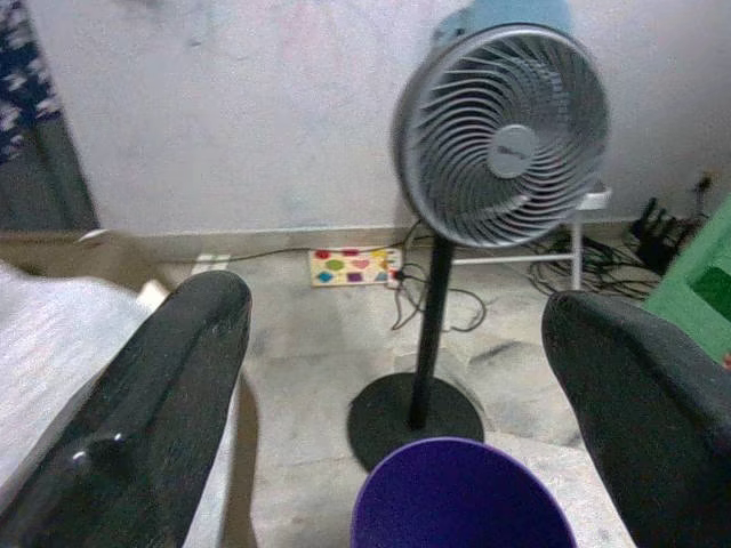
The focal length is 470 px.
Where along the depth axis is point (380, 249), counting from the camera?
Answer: approximately 148.4 centimetres
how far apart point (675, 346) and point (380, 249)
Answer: approximately 141.5 centimetres
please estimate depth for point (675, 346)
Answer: approximately 7.1 centimetres
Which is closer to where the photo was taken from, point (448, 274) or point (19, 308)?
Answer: point (19, 308)
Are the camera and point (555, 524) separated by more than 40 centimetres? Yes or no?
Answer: yes
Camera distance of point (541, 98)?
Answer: approximately 51.6 centimetres
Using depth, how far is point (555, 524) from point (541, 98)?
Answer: approximately 51.3 centimetres
